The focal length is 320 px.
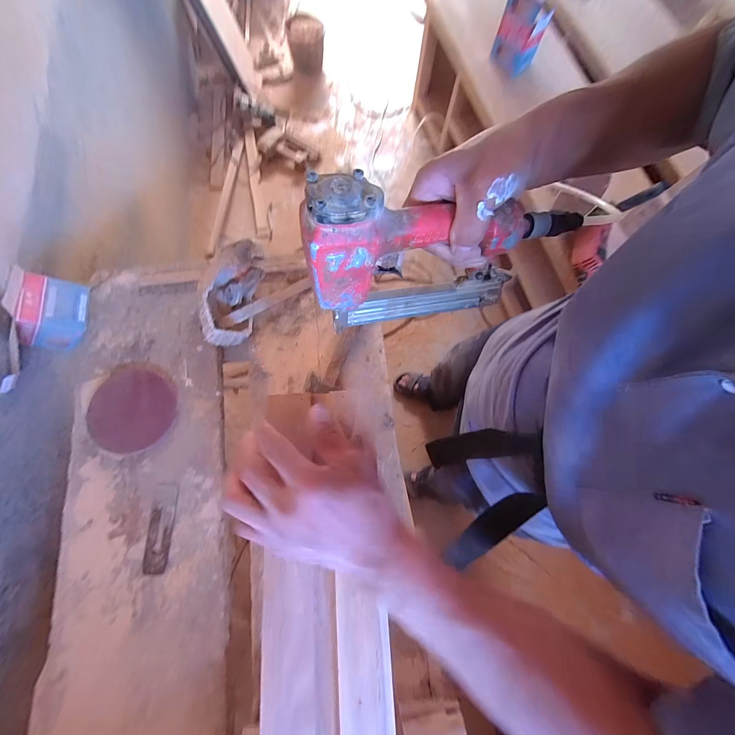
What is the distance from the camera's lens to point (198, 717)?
1.890 feet

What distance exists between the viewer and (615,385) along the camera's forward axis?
0.22m

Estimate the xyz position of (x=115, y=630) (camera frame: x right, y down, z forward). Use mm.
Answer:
(-456, 476, 575)

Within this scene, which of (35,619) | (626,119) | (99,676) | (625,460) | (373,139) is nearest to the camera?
(625,460)

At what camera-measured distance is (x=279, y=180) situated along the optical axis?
169.4cm

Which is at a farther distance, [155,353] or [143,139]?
[143,139]

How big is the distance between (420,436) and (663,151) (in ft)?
3.95

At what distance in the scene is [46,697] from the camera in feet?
1.83

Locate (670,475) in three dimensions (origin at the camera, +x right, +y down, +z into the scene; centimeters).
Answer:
(18.5, 6.6, 19.4)

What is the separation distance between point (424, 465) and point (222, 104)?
2.06 meters

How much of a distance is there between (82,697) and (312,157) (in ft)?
6.80

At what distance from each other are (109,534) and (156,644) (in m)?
0.22

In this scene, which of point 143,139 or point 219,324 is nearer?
point 219,324

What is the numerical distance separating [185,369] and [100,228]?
26.40 inches

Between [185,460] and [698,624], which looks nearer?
[698,624]

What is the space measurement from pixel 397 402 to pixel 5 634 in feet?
4.04

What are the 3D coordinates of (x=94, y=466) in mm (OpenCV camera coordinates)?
(-553, 201, 644)

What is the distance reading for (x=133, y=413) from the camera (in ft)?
2.13

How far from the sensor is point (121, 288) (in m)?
0.75

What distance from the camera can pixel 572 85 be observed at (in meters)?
1.46

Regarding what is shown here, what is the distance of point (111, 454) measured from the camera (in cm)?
64.8

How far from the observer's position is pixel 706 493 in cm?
17.6

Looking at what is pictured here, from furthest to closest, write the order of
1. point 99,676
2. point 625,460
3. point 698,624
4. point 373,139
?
point 373,139 > point 99,676 > point 625,460 > point 698,624
